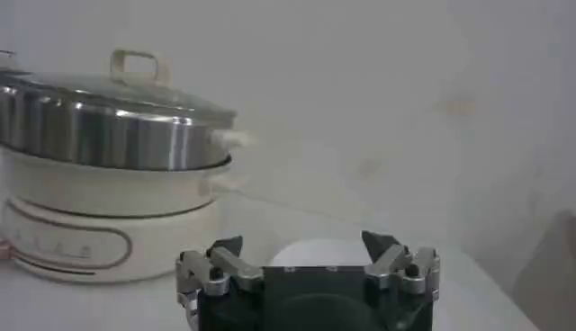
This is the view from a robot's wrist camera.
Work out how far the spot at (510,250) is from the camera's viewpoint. Close to 0.672 metres.
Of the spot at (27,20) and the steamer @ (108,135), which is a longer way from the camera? The more distant is the spot at (27,20).
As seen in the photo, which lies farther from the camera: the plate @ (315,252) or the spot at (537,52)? The spot at (537,52), I'd say.
